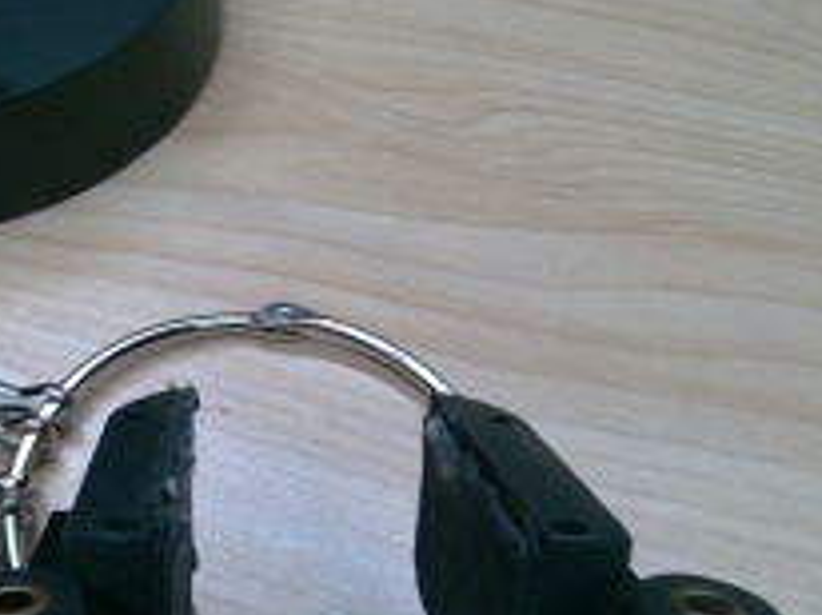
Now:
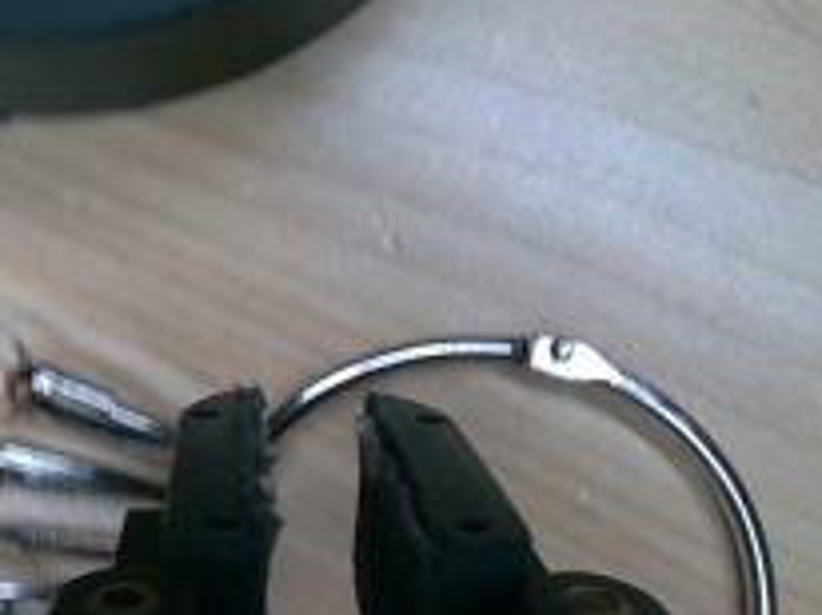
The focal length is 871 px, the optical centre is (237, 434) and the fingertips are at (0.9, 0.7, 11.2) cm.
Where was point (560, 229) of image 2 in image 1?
[276, 261]
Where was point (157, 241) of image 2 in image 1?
out of view
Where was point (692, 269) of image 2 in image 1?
[372, 271]
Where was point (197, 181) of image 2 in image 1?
[22, 261]
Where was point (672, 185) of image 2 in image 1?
[344, 231]
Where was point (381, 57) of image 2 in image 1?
[141, 188]
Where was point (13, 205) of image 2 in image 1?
out of view
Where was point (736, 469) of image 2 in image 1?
[447, 386]
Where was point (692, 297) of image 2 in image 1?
[379, 287]
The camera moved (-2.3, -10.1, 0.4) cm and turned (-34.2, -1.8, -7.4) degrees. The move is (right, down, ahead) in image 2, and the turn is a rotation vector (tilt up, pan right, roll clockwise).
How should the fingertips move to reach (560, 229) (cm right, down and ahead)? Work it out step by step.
Same point in image 1: (276, 261)
Lens distortion: small
Without the rotation = (276, 261) rotated by (34.2, 1.8, 7.4) degrees = (400, -437)
Parallax in y = -437 - 229 = -666 px
Pixels from centre = -437 - 434 = -871 px
Depth = (focal length * move down - pixels from centre * move ahead) / parallax = (871 * (-10.1) - (-871) * 0.4) / (-666) = (-8797.1 - (-348.4)) / (-666) = -8448.7 / (-666) = 12.7 cm
Right of the camera = (x - centre x) * depth / focal length = (560 - 237) * 12.7 / 871 = 4.7 cm
Down from the camera = (y - centre y) * depth / focal length = (229 - 434) * 12.7 / 871 = -3.0 cm
Offset = (right, down, depth) - fingertips = (4.7, -3.0, 12.7) - (0.9, 0.7, 11.2) = (3.8, -3.7, 1.5) cm
Is that point where the fingertips would close? no
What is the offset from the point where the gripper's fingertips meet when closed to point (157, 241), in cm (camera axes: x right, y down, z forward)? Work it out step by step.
Same point in image 1: out of view, so can't triangulate
Depth: about 12.7 cm
Right of the camera = (x - centre x) * depth / focal length = (157 - 237) * 12.7 / 871 = -1.2 cm
Down from the camera = (y - centre y) * depth / focal length = (241 - 434) * 12.7 / 871 = -2.8 cm
Offset = (right, down, depth) - fingertips = (-1.2, -2.8, 12.7) - (0.9, 0.7, 11.2) = (-2.1, -3.5, 1.5) cm
Is that point where the fingertips would close? no
